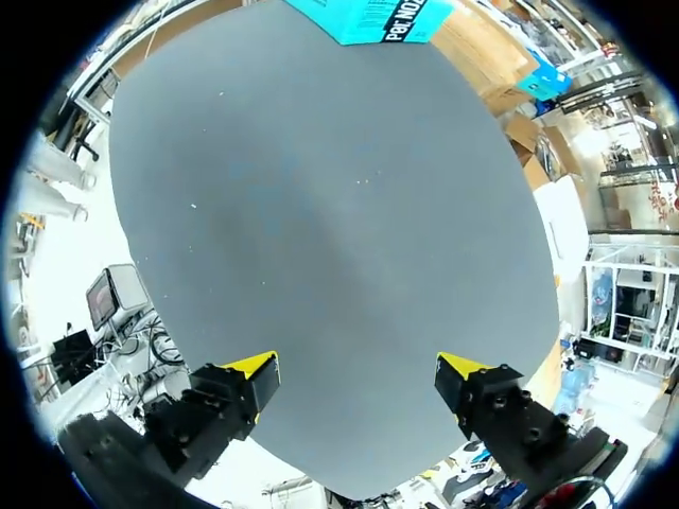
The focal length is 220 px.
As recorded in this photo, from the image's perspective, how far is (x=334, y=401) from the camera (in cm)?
26.9

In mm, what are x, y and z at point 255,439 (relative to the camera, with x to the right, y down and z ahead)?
(-153, 261, 245)

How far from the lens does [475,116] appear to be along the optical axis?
307 mm

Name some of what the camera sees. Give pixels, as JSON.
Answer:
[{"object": "shoebox", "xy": [372, 16]}]

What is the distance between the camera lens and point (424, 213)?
0.929 feet

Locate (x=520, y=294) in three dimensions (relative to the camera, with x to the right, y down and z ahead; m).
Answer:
(0.322, 0.046, 0.343)

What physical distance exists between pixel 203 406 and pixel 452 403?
0.097m

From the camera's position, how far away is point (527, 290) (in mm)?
349

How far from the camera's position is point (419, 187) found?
0.280 m

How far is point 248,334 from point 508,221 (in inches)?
17.66

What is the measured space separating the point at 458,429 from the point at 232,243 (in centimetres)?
51.6

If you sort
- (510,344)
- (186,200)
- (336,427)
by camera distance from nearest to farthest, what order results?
(186,200)
(336,427)
(510,344)

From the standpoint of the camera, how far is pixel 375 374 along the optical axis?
0.279 m

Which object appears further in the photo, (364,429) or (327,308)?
(364,429)

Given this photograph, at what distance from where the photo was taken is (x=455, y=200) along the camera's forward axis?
0.295 m

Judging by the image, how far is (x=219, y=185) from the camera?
0.727 feet

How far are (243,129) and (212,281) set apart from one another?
19.9 cm

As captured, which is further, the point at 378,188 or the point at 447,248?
the point at 447,248
